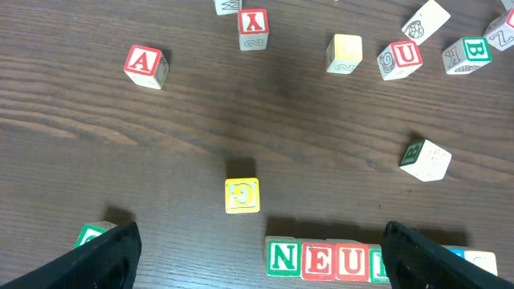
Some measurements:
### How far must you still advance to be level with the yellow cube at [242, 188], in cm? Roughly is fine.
12 centimeters

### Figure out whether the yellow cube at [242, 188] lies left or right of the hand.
Left

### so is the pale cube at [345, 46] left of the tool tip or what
Nope

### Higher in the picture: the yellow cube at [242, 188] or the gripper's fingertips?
The yellow cube at [242, 188]

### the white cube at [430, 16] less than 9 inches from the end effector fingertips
Nope

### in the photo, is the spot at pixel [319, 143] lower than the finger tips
Nope

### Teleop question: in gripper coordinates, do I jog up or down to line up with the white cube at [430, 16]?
Up

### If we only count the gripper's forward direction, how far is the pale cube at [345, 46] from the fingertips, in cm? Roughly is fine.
22 centimeters

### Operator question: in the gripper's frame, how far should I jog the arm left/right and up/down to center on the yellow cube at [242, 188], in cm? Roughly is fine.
Left 1 centimeter / down 7 centimeters

